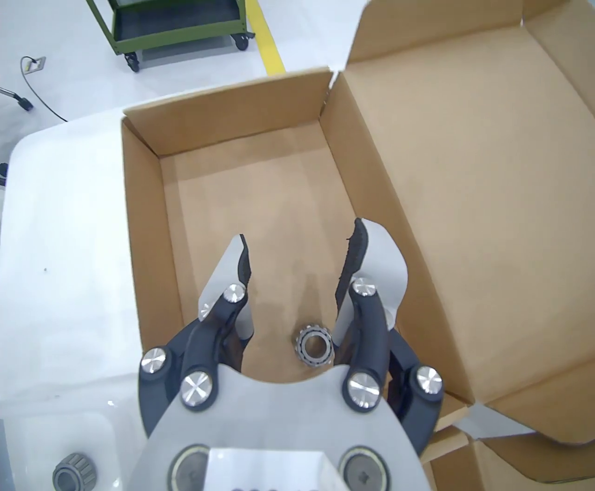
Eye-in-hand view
1. Taking depth into account, what's the distance between the metal bearing located at (313, 349) and pixel (136, 163)?
9.3 inches.
2. Depth estimate for pixel (210, 190), please.
9.7 inches.
3. Pixel (71, 73) and pixel (204, 246): which one is nearer to the camera?
Pixel (204, 246).
4. For this image, is pixel (347, 42) less than 100 inches away from the camera?
Yes.
5. Which one's further back, pixel (131, 50) or pixel (136, 163)?
Pixel (131, 50).
